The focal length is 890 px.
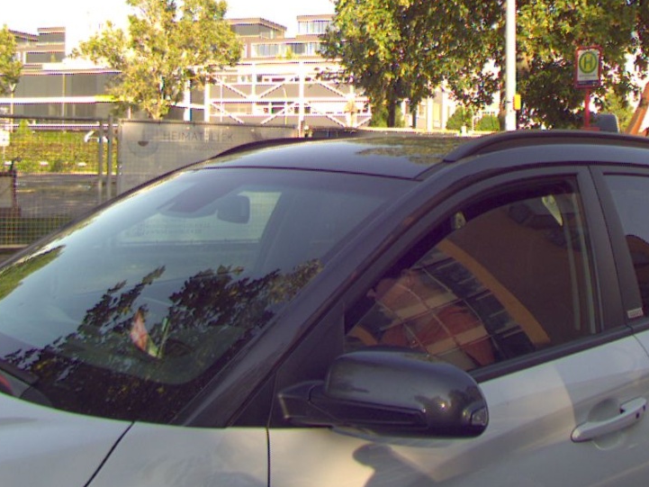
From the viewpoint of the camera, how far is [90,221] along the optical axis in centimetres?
254

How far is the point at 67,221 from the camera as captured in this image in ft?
9.12

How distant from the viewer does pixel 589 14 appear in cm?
1473

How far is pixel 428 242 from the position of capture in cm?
379

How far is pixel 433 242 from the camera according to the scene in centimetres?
378
